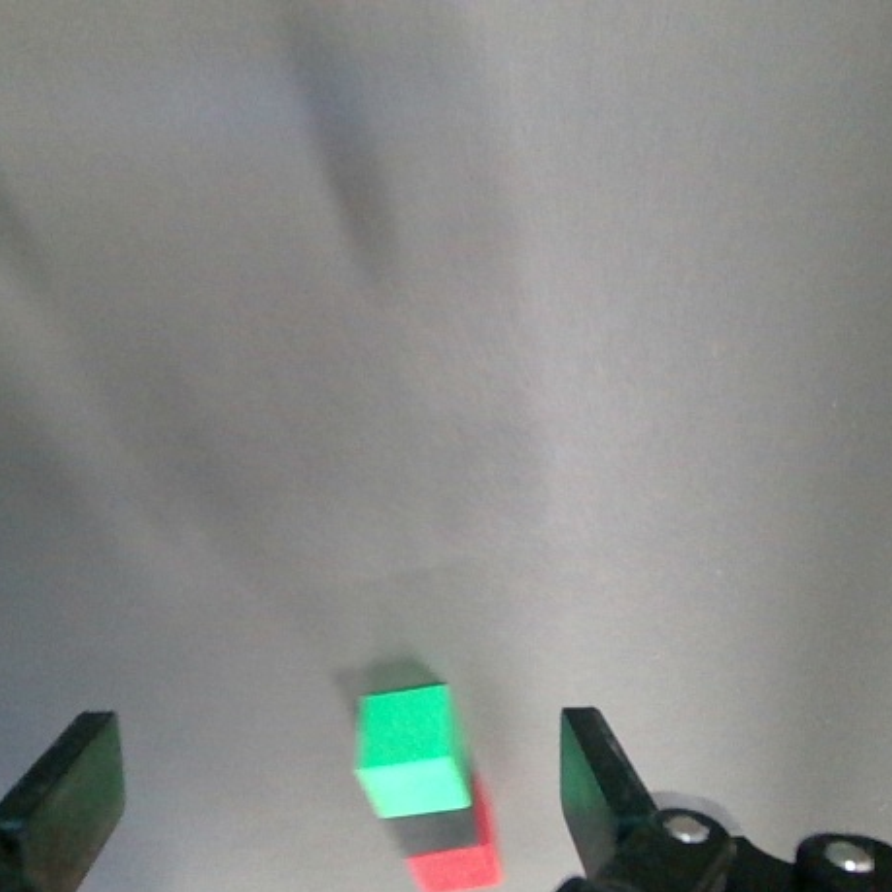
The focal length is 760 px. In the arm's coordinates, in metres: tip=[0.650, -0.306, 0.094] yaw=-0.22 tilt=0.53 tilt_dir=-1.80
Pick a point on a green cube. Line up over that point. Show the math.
Green cube: at (409, 760)
Spot straight below the gripper: (357, 494)
Gap right in the picture ≈ 0.016 m
Gap up in the picture ≈ -0.098 m
Picture right, in the arm's axes = (cos(yaw), sin(yaw)) = (cos(-0.22), sin(-0.22)) = (0.976, -0.218)
Picture up, in the arm's axes = (-sin(yaw), cos(yaw)) = (0.218, 0.976)
Move = gap right · picture right + gap up · picture up = 0.016 · (0.976, -0.218) + (-0.098) · (0.218, 0.976) = (-0.006, -0.099) m
Goal = tip + move = (0.650, -0.306) + (-0.006, -0.099) = (0.644, -0.405) m
Distance to move = √((-0.006)² + (-0.099)²) = 0.099 m
Already lined up (within 0.02 m)? 0.099 ≥ 0.02, so no
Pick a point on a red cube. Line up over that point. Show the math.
Red cube: at (453, 863)
Spot straight below the gripper: (357, 494)
Gap right in the picture ≈ 0.037 m
Gap up in the picture ≈ -0.206 m
Picture right, in the arm's axes = (cos(yaw), sin(yaw)) = (cos(-0.22), sin(-0.22)) = (0.976, -0.218)
Picture up, in the arm's axes = (-sin(yaw), cos(yaw)) = (0.218, 0.976)
Move = gap right · picture right + gap up · picture up = 0.037 · (0.976, -0.218) + (-0.206) · (0.218, 0.976) = (-0.009, -0.209) m
Goal = tip + move = (0.650, -0.306) + (-0.009, -0.209) = (0.641, -0.515) m
Distance to move = √((-0.009)² + (-0.209)²) = 0.209 m
Already lined up (within 0.02 m)? 0.209 ≥ 0.02, so no
